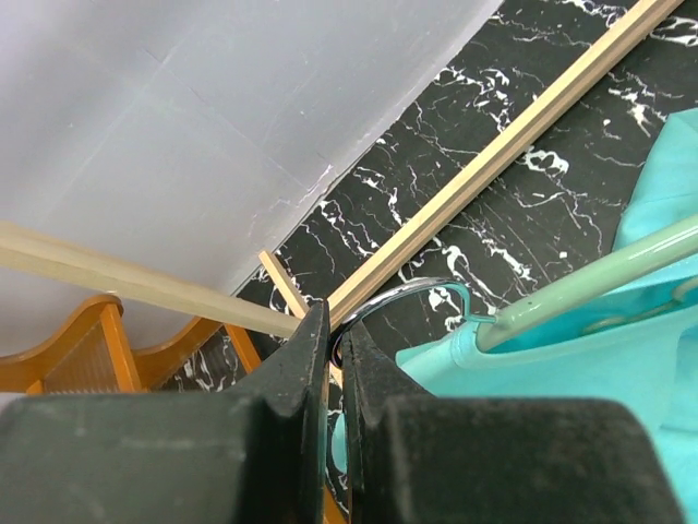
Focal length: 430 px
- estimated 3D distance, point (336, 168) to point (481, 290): 9.6 inches.
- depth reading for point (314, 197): 21.7 inches.
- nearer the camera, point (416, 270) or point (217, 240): Point (416, 270).
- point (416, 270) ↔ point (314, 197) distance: 7.0 inches.
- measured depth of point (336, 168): 21.4 inches.
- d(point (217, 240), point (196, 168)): 4.1 inches.
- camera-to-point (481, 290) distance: 16.2 inches.
